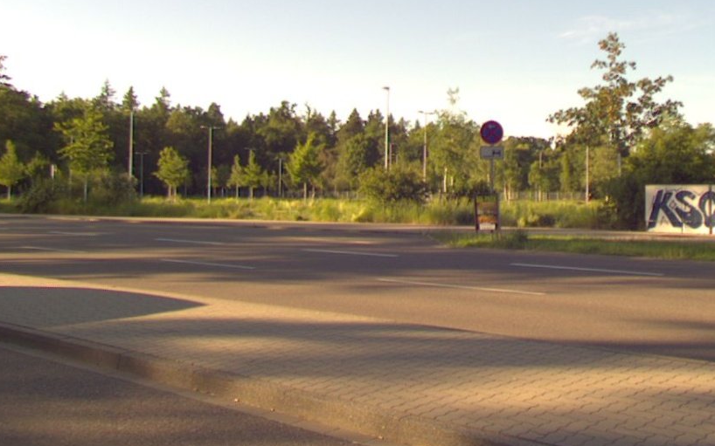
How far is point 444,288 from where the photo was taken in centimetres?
1246

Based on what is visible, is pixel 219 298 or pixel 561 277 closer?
pixel 219 298

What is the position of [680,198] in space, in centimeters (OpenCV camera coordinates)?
(954, -69, 2518)

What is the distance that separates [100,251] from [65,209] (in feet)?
93.6

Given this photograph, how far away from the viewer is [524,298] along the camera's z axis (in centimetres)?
1115

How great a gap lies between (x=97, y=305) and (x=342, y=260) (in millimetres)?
7952

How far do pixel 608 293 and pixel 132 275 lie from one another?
311 inches

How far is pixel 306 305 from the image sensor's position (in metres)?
10.7

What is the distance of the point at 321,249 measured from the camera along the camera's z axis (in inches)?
835

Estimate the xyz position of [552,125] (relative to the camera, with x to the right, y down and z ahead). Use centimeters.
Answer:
(657, -319, 2869)

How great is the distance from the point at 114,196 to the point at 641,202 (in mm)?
30290

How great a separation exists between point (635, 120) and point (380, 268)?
15342 mm

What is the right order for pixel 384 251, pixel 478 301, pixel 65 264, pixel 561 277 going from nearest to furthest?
pixel 478 301 → pixel 561 277 → pixel 65 264 → pixel 384 251

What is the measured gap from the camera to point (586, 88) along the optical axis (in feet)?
94.8

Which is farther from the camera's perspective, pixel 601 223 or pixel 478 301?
pixel 601 223

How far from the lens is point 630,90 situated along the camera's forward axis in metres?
28.0

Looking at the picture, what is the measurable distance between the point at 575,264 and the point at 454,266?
97.9 inches

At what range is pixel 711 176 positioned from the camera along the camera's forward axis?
26281 mm

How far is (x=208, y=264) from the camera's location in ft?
56.1

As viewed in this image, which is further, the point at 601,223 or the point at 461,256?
the point at 601,223

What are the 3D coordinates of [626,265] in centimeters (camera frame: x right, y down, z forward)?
(510, 78, 1631)

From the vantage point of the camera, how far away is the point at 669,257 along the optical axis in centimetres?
1756

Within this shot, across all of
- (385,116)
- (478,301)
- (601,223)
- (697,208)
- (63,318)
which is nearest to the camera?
(63,318)
